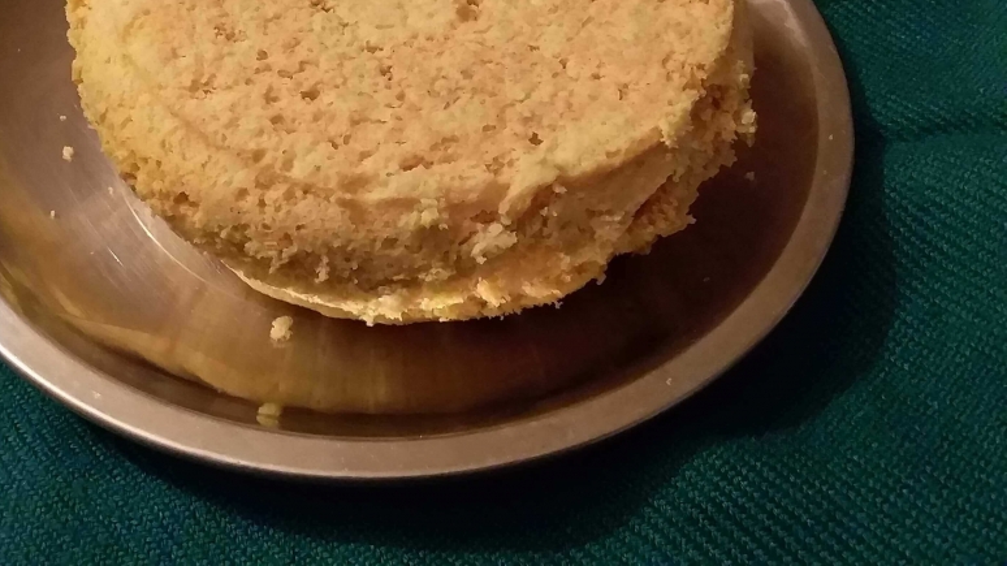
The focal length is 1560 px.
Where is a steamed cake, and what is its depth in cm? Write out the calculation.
Pixel: (415, 67)
Opposite edges: (72, 40), (748, 82)
Span in pixels = √((748 − 72)² + (82 − 40)²) = 677 px
Real span ≈ 14.7 cm
Depth = focal length × real span ÷ span in pixels = 1560 × 14.7 ÷ 677 = 33.9 cm
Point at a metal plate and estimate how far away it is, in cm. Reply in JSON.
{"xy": [332, 374], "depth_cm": 35.1}
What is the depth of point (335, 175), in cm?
31.8
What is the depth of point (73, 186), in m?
0.386
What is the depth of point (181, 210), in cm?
32.8
